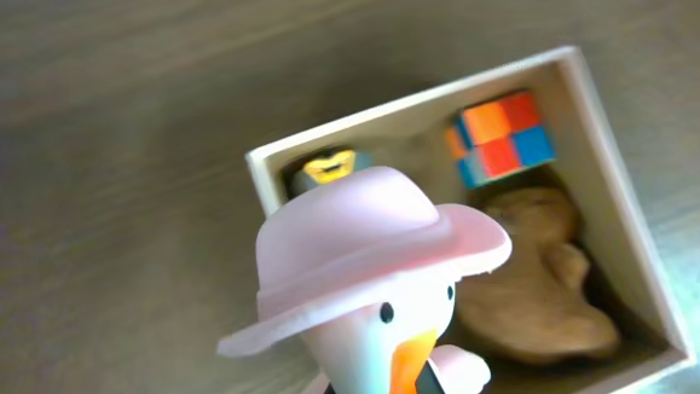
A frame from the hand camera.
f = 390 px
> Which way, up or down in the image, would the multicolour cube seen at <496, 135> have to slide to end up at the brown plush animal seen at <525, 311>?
down
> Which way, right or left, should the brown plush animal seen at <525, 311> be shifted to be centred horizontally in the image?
left
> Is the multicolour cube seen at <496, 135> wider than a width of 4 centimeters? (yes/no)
yes
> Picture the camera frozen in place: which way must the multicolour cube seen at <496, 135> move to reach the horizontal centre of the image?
left
